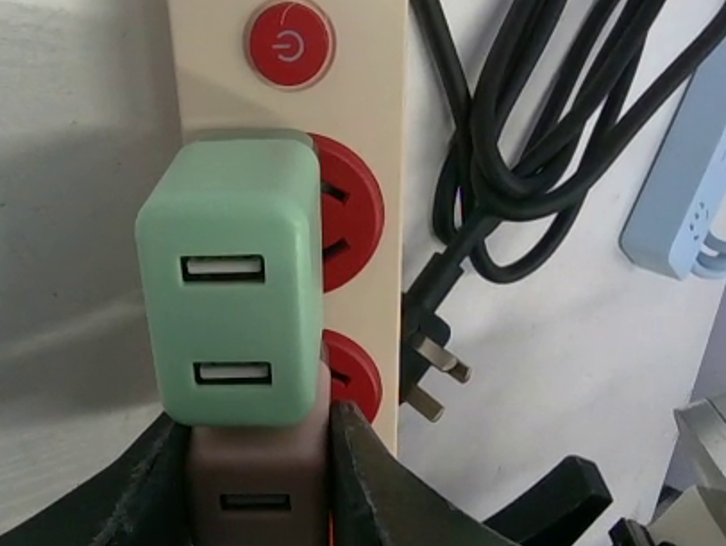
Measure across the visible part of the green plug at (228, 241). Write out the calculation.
Actual size ≈ 5.1 cm
Endpoints: (226, 138), (233, 424)
Apparent size = √((233 − 226)² + (424 − 138)²) = 286 px
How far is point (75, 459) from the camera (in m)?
0.172
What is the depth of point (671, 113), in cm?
35.7
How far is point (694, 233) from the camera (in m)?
0.358
